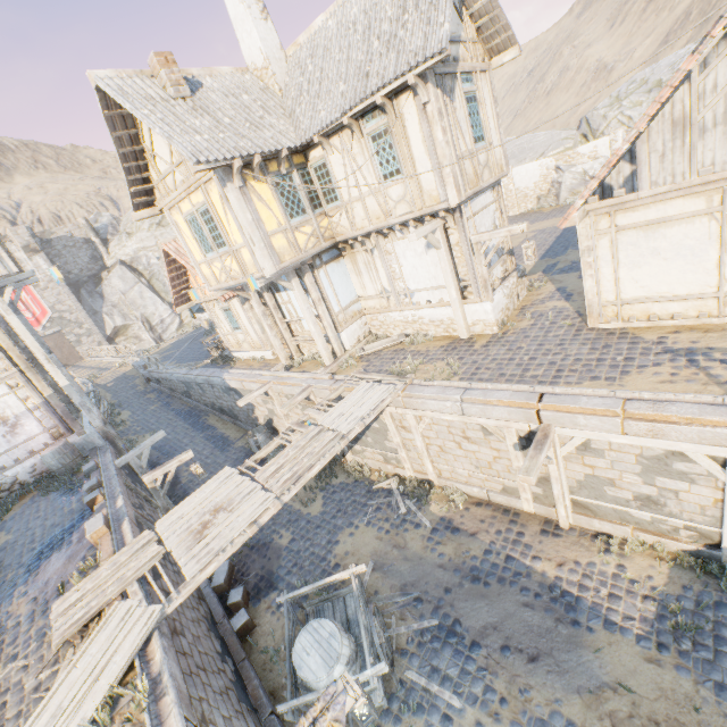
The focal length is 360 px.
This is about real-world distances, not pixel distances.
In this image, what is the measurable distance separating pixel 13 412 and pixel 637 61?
289 ft

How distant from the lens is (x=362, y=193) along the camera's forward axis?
10953mm

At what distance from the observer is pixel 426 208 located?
9977mm

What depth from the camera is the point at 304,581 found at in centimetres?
983

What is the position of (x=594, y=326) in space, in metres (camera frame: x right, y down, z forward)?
(6.03, -0.96, 9.48)

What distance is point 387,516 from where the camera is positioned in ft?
35.3

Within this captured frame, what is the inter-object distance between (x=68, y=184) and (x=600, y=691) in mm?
107421

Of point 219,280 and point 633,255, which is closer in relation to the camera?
point 633,255

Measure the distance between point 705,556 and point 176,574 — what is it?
12.1m

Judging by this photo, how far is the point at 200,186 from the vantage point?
10367 mm

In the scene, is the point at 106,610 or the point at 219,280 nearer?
the point at 106,610

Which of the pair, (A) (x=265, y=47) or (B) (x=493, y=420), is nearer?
(B) (x=493, y=420)

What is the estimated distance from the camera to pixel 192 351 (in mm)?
24953

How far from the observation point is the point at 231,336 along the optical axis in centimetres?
1862

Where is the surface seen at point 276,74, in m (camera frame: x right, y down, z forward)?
(-2.85, -9.47, 11.91)

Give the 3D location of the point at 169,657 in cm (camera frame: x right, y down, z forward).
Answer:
(-303, 459, 569)

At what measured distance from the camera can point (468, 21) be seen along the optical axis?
9992 mm

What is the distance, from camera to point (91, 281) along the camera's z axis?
148 feet

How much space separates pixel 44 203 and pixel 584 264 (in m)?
93.8

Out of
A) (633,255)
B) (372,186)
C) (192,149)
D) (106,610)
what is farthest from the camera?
(372,186)

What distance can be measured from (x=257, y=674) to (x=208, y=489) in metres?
4.20

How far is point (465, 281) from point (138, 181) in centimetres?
1062

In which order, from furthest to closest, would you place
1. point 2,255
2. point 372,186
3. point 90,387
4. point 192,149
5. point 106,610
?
point 90,387 → point 2,255 → point 372,186 → point 192,149 → point 106,610
